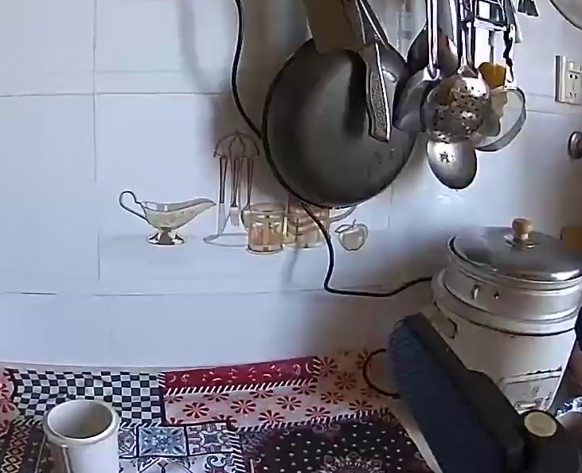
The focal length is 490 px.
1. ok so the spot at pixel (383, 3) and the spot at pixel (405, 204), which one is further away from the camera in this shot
the spot at pixel (405, 204)
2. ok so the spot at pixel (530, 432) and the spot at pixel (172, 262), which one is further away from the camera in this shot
the spot at pixel (172, 262)
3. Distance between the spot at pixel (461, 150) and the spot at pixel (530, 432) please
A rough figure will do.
around 676 mm
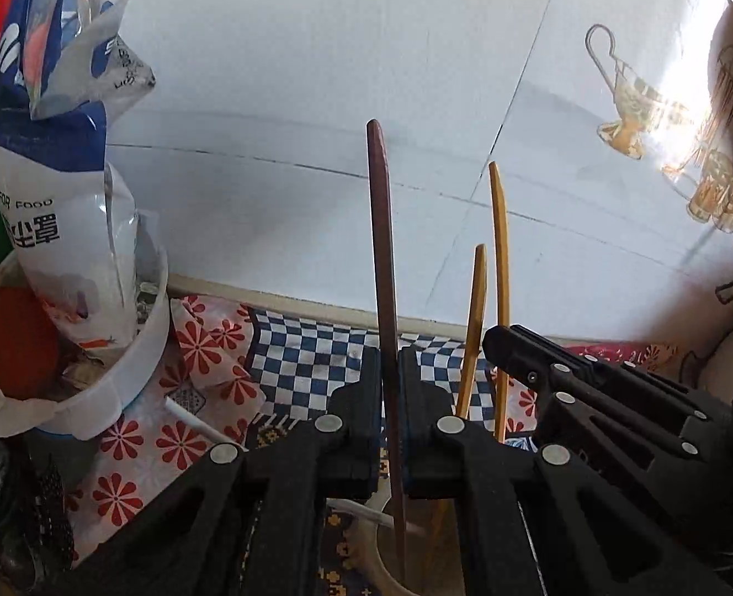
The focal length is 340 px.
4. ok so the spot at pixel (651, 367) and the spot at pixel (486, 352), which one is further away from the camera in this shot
the spot at pixel (651, 367)
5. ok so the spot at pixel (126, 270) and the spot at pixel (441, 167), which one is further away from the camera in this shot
the spot at pixel (441, 167)
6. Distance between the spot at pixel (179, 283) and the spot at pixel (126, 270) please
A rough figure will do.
around 138 mm
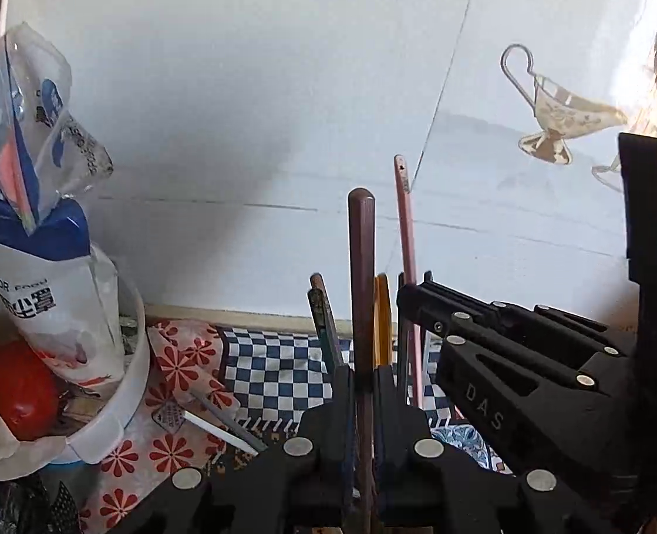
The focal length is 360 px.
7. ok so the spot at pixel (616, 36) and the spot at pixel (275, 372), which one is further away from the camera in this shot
the spot at pixel (275, 372)
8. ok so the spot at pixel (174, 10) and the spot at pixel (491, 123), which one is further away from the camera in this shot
the spot at pixel (491, 123)
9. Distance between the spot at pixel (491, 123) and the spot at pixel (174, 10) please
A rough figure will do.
around 229 mm
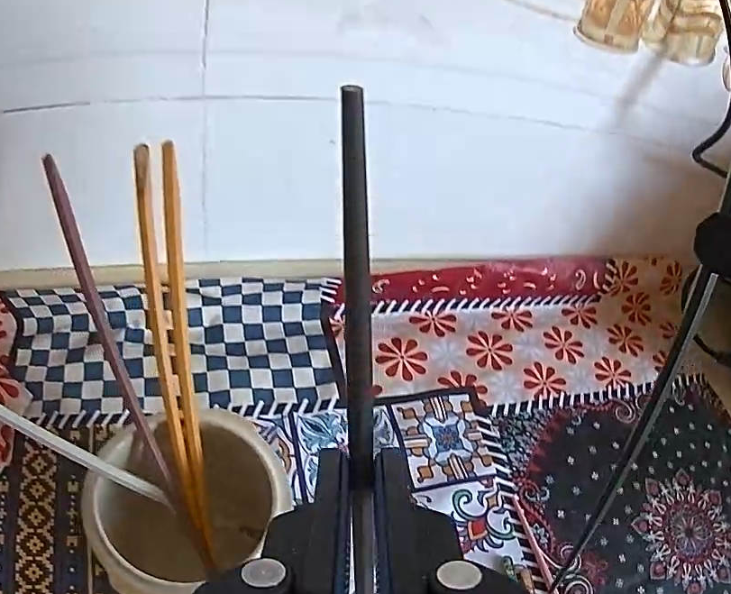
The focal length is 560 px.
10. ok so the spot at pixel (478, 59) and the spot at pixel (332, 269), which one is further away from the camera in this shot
the spot at pixel (332, 269)
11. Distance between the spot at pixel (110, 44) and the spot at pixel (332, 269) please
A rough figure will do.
around 218 mm
